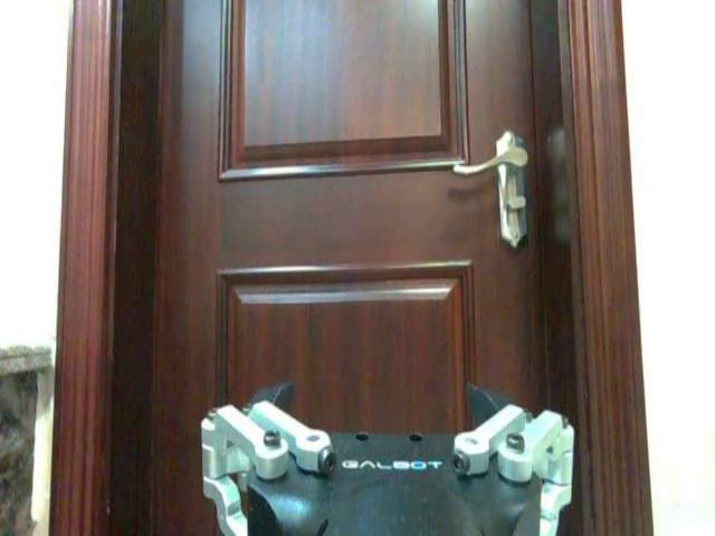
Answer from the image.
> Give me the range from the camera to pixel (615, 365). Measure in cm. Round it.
48
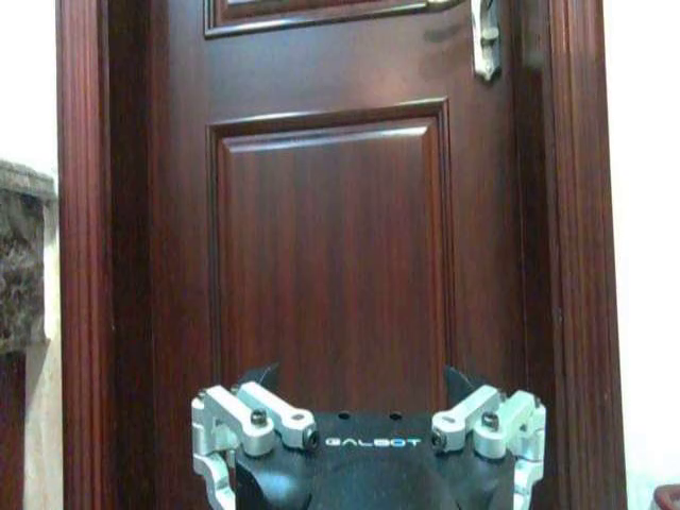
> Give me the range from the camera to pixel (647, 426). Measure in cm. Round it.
48
